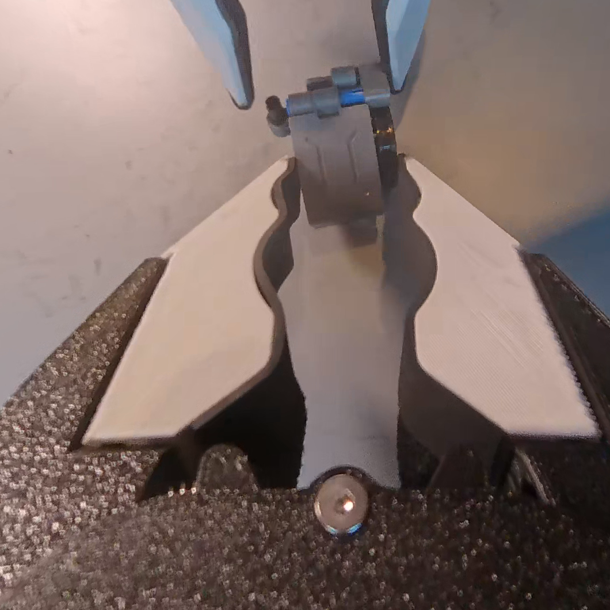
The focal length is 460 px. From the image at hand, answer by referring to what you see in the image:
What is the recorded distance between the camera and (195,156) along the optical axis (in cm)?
18.3

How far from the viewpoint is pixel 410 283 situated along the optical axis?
6.58 inches

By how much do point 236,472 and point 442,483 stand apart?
0.03 m

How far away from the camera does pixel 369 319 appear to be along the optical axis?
0.561 feet

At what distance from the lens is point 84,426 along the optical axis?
72 millimetres

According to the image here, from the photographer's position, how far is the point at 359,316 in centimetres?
17.2

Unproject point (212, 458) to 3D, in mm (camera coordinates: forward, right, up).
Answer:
(66, -11, -18)

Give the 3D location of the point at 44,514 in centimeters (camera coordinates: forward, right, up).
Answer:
(6.5, -3.0, -2.3)

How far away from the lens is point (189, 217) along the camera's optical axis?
0.606ft

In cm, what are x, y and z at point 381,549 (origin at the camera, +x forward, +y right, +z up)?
(5.5, 0.9, -2.5)

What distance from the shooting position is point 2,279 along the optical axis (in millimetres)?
203

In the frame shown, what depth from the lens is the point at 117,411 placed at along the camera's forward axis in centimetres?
7.3

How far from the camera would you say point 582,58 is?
0.486 ft
